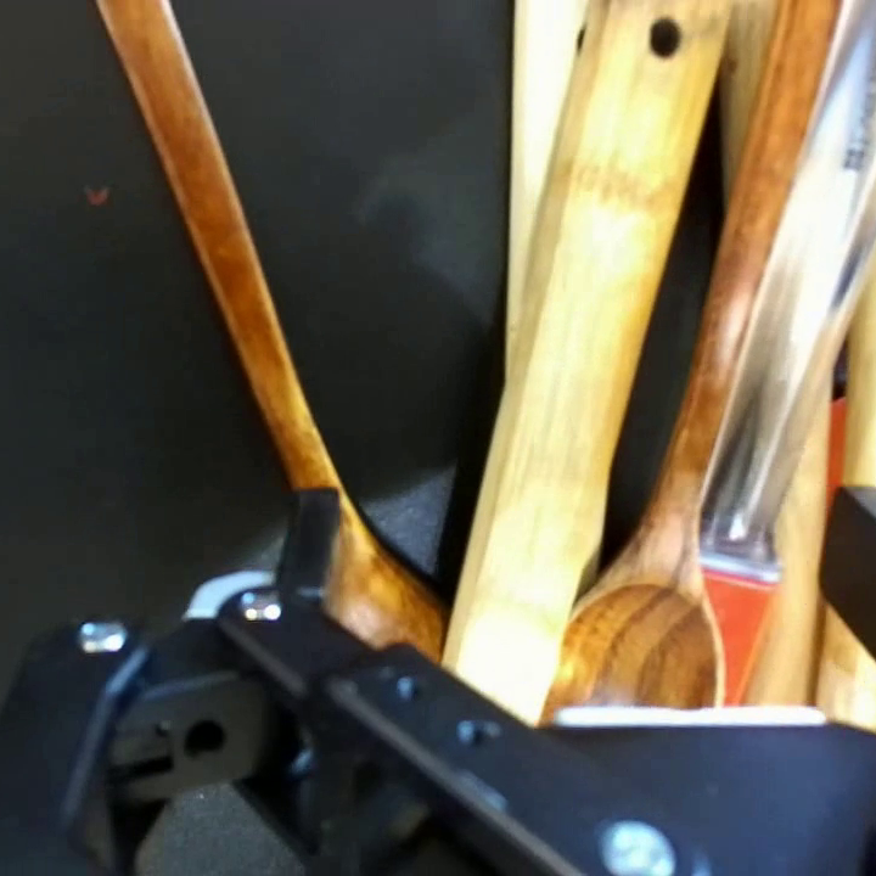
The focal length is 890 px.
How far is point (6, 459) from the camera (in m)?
0.175
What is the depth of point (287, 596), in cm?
12.0
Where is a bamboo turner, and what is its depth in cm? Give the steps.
Position in the image: (641, 83)
Edges: (523, 334), (636, 362)
Size in pixels = √((636 − 523)² + (362 − 334)²) = 116 px
Real size ≈ 2.3 cm
Depth = focal length × real size / size in pixels = 890 × 2.3 / 116 = 17.6 cm
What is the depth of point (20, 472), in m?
0.176
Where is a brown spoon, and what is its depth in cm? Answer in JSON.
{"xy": [641, 643], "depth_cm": 18.7}
